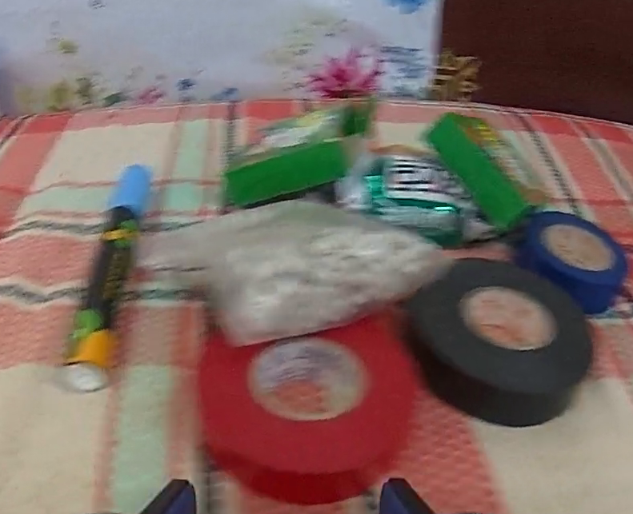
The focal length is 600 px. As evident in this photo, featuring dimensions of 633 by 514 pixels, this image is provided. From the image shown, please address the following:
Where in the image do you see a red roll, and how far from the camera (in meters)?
[306, 408], 0.186 meters

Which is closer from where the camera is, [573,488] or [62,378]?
[573,488]

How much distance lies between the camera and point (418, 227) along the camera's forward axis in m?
0.280

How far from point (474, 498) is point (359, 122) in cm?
18.2

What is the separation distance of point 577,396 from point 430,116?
24.1 centimetres

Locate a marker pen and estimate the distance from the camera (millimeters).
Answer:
[112, 268], 234 millimeters

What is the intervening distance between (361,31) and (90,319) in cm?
30.1

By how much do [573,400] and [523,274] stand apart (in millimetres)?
60

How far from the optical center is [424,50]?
426 mm

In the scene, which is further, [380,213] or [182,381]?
[380,213]

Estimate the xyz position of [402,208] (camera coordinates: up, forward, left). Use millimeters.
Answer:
(23, 278, -40)

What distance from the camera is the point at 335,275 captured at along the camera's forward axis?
0.199 metres

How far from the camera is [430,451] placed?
189 mm

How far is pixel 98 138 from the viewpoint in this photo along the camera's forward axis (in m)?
0.354

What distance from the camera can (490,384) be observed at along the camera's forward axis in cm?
19.4

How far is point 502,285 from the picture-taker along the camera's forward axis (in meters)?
0.240

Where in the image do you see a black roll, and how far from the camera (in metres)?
(499, 341), 0.212 metres

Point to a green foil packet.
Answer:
(418,197)

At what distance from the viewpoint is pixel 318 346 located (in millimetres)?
199

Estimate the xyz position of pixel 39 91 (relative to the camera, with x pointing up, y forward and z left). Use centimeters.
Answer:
(13.2, 40.7, 20.5)

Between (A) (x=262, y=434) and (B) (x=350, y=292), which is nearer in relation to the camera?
(A) (x=262, y=434)

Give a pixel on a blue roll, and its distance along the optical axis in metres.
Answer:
[571,260], 0.262 metres
